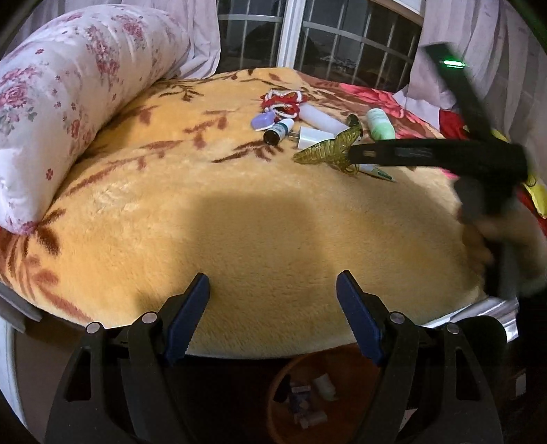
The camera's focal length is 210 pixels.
- Is the gap between the camera and pixel 396,300 smaller than 0.058 meters?
a. No b. Yes
- a
- Which is at less depth: pixel 204,235 or pixel 357,205?
a. pixel 357,205 b. pixel 204,235
- b
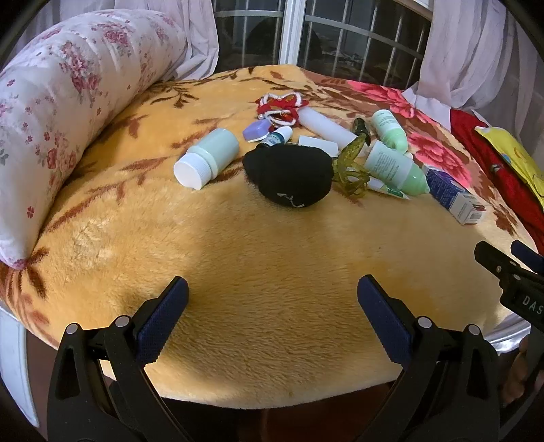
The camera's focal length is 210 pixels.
- Is the gap between the camera and pixel 205,310 smaller than 0.2 meters?
a. No b. Yes
- b
- Which is at less depth: pixel 204,255 or pixel 216,51?
a. pixel 204,255 b. pixel 216,51
- a
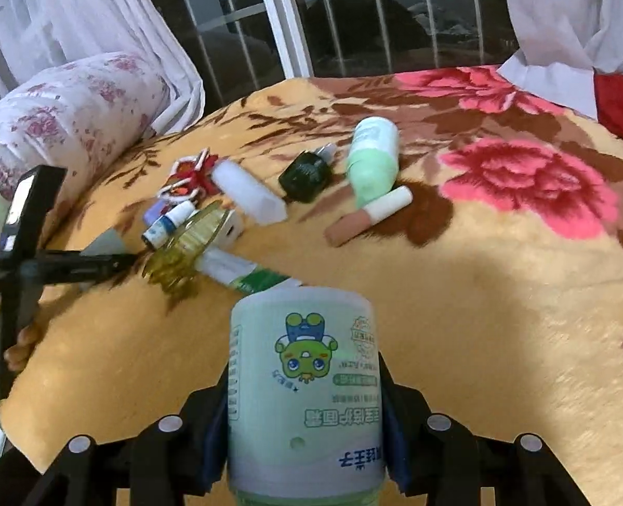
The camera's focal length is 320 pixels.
- Is the gap between the camera and pixel 471,53 smaller than 1.3 meters?
a. No b. Yes
- b
- Which is at less depth: pixel 162,253 or pixel 107,433?
a. pixel 162,253 b. pixel 107,433
- b
